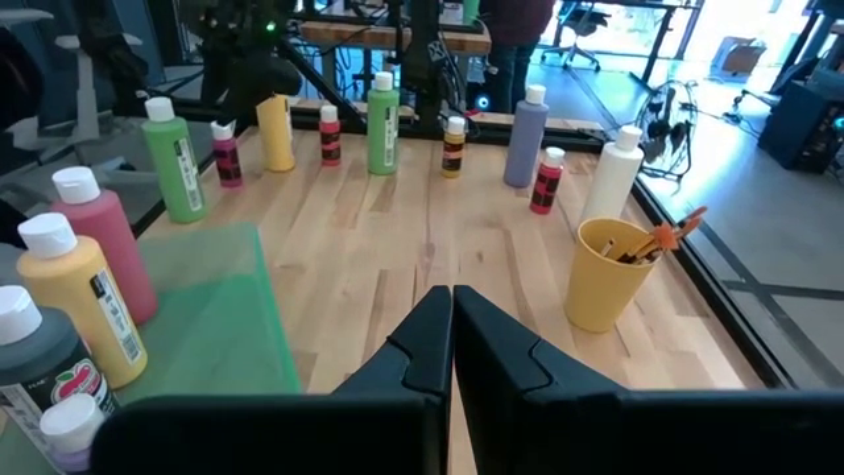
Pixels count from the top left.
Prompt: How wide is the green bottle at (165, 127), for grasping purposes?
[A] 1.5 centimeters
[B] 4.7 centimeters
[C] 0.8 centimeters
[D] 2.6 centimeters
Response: B

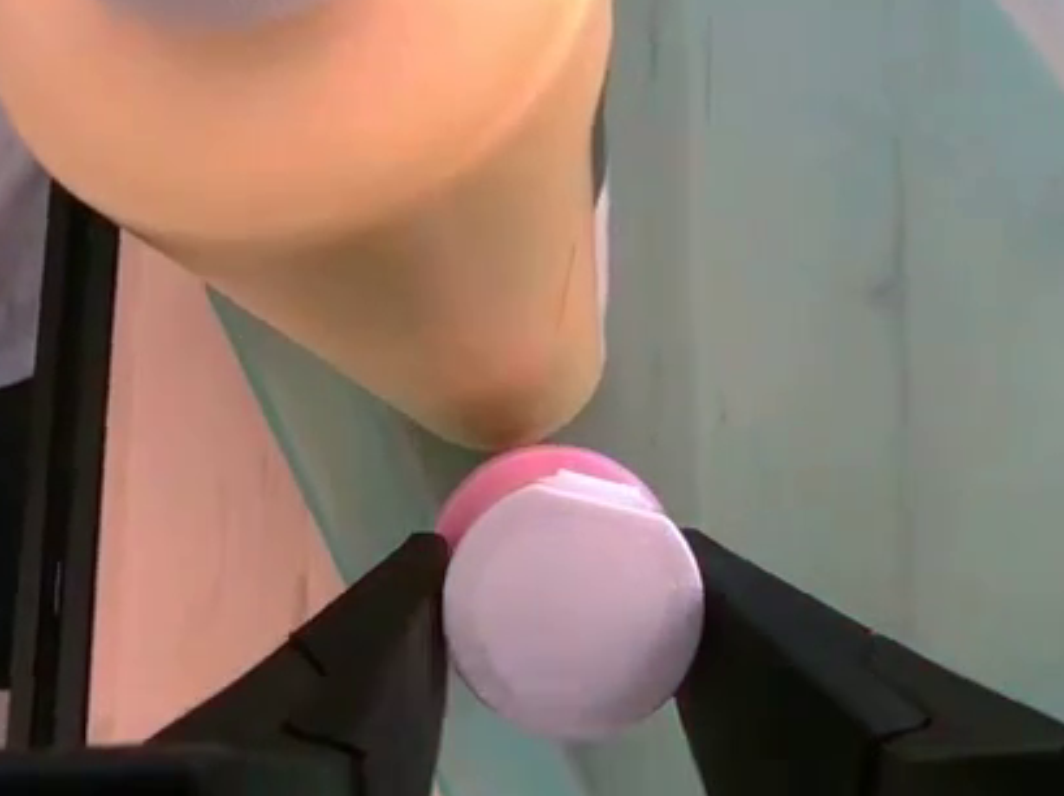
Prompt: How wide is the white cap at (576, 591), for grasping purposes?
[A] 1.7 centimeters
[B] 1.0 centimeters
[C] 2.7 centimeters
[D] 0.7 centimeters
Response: C

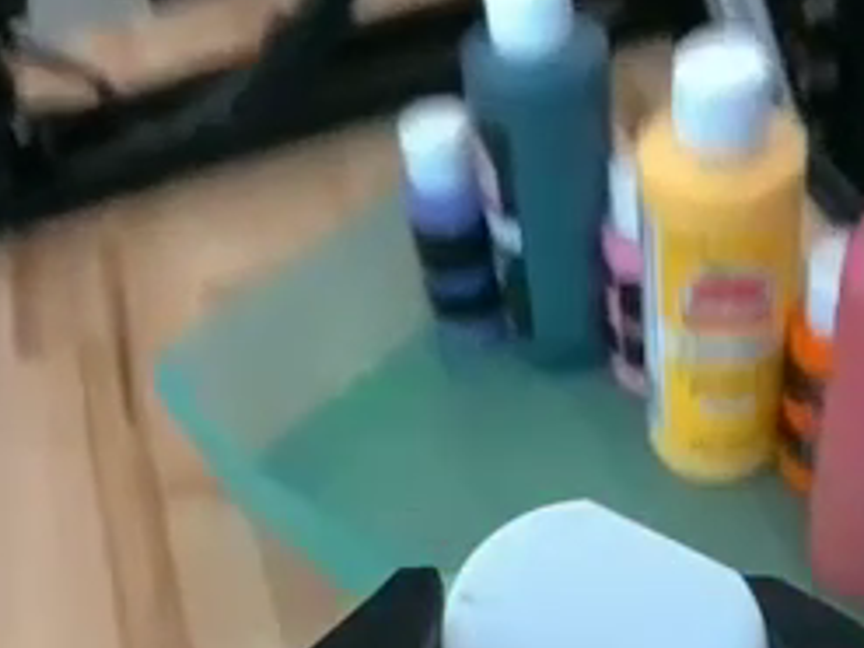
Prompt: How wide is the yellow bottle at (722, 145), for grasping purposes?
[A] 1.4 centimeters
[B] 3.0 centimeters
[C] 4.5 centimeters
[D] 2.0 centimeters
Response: C

